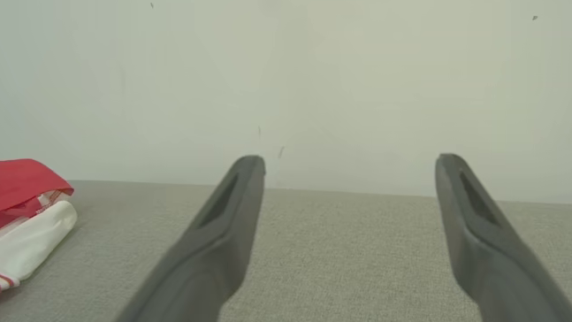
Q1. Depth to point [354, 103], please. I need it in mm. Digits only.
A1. 607

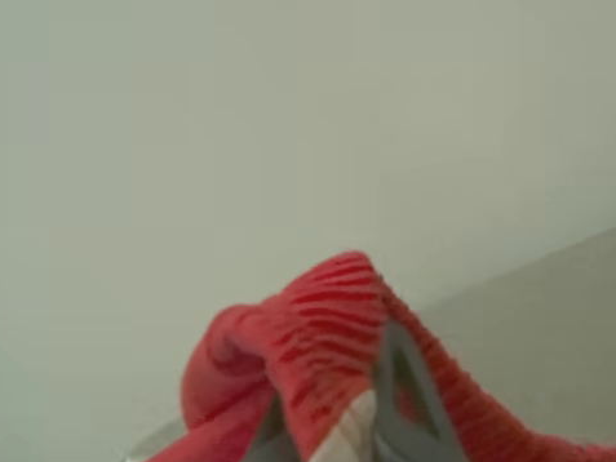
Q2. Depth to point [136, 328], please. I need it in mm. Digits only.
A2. 855

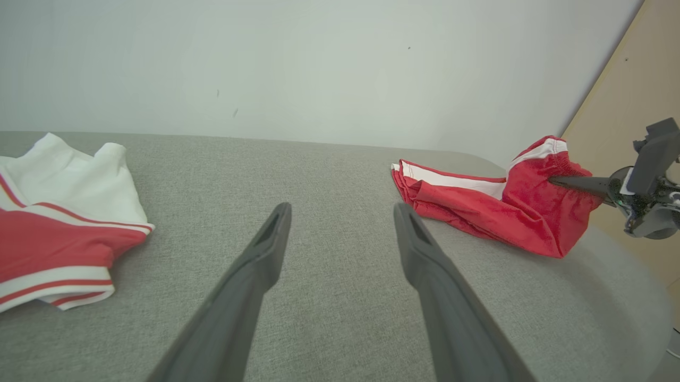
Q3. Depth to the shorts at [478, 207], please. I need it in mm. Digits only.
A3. 316

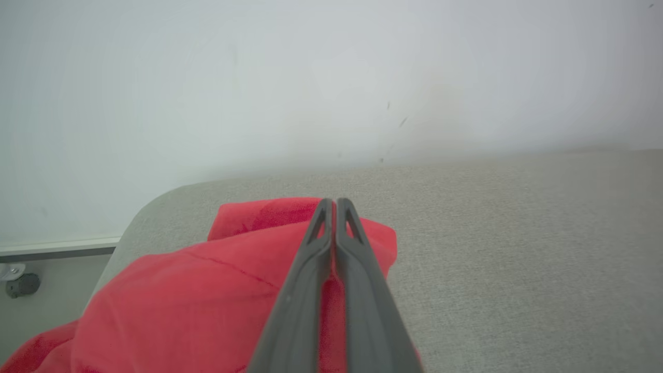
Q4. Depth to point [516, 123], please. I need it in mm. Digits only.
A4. 447

